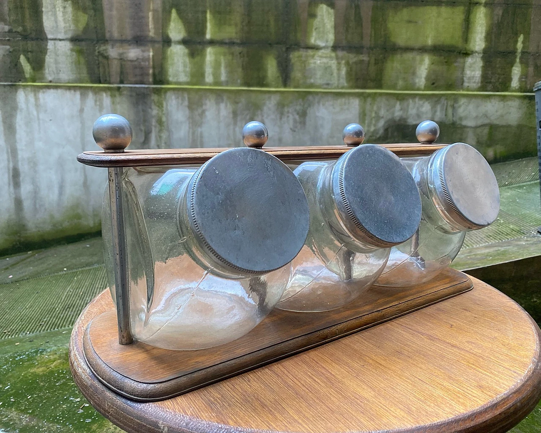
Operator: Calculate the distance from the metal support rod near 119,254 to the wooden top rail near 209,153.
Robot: around 0.124 m
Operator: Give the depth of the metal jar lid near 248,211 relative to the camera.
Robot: around 0.480 m
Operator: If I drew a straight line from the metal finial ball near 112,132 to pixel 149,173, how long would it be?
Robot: around 0.050 m
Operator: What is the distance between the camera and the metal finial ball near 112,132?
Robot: around 0.528 m
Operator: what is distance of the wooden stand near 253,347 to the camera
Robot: around 0.546 m
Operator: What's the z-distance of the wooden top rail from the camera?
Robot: around 0.547 m
